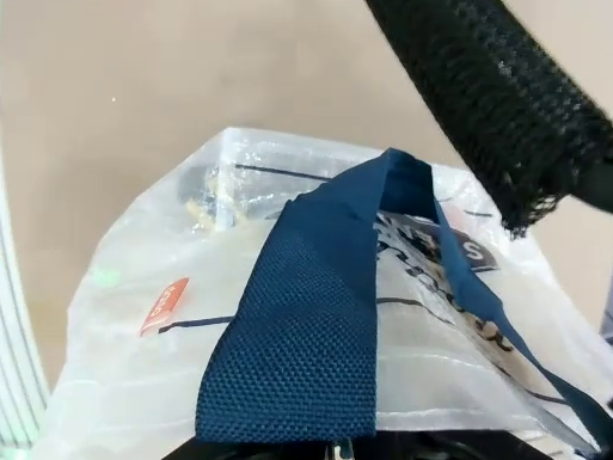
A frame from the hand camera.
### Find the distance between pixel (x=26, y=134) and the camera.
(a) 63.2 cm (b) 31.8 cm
b

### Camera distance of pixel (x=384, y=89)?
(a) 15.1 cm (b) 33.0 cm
b

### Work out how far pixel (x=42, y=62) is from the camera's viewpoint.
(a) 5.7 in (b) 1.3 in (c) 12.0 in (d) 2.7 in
c

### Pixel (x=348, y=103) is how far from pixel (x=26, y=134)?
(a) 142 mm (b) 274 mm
b

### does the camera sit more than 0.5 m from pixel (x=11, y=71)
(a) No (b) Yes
a

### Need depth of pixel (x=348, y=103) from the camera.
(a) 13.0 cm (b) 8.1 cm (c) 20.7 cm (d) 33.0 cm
d

